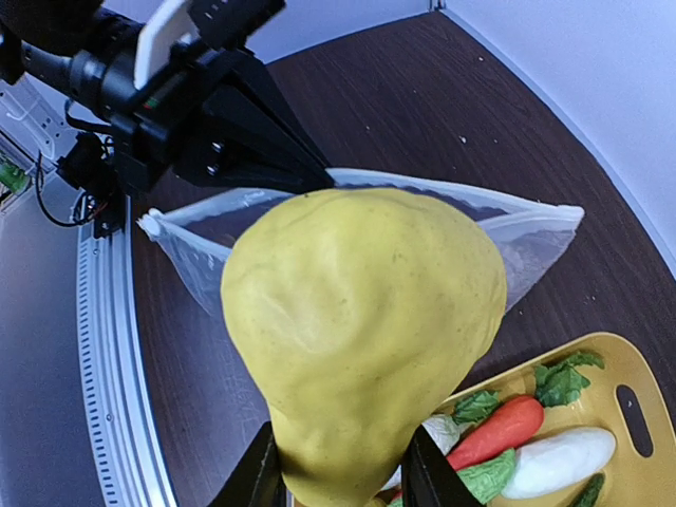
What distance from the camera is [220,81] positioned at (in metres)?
0.15

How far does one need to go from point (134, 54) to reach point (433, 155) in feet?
1.34

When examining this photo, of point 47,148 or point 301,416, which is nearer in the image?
point 301,416

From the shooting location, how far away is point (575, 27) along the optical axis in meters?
0.37

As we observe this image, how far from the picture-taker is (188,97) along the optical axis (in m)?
0.14

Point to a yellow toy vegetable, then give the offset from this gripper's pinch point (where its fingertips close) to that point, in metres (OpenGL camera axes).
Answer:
(364, 329), offset (0.002, 0.040, 0.026)

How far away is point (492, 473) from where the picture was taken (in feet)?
0.81

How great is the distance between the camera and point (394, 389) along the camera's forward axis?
7.3cm

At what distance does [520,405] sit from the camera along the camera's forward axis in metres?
0.29

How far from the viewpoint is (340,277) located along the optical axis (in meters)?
0.07

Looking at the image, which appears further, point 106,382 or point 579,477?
point 106,382

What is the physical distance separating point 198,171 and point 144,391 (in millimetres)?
365

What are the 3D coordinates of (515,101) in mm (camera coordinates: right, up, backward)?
(276, 239, -494)

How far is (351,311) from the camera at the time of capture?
66mm

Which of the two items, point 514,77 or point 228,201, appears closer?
point 228,201

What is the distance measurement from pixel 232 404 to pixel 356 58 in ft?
1.94

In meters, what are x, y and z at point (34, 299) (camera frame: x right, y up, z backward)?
(-0.582, -0.091, -0.496)
